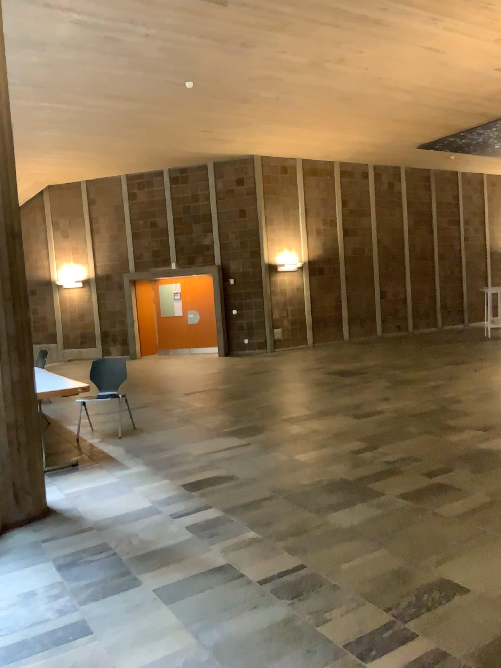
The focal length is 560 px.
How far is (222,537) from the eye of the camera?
3.34 m

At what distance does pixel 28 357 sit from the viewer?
3852 mm

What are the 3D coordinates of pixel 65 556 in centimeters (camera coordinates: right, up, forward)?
(-107, -129, 322)

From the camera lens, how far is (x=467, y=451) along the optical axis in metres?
4.68

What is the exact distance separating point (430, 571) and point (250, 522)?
117 centimetres

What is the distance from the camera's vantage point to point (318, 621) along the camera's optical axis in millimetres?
2443

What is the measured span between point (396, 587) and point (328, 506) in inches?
41.2

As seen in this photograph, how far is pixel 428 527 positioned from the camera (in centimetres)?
330

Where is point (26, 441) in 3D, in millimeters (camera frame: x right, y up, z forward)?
(-1514, -732, 3758)

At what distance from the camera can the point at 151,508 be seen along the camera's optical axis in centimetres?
385

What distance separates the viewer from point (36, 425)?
12.6 feet

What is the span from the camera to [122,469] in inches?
187

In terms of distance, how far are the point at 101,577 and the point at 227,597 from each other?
2.38 ft

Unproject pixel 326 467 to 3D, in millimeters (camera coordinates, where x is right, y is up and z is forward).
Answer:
(598, -1082, 4484)

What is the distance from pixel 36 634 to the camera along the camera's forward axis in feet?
8.20
